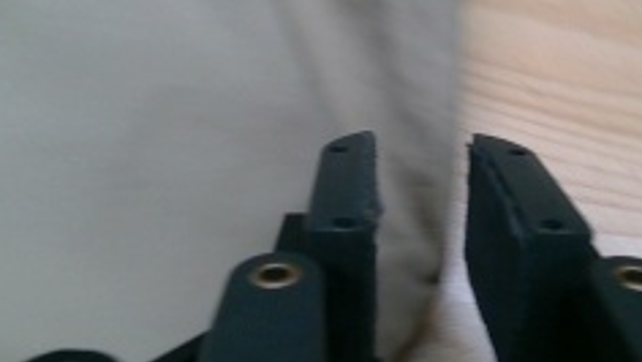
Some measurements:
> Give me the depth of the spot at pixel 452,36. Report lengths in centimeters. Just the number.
16.2
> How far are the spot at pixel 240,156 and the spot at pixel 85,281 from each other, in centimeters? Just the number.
4.3
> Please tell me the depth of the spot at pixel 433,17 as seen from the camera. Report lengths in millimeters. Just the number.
165
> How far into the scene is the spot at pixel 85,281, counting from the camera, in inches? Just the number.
5.2
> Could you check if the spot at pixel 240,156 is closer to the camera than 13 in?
Yes.
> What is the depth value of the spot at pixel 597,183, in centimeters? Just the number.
13.6
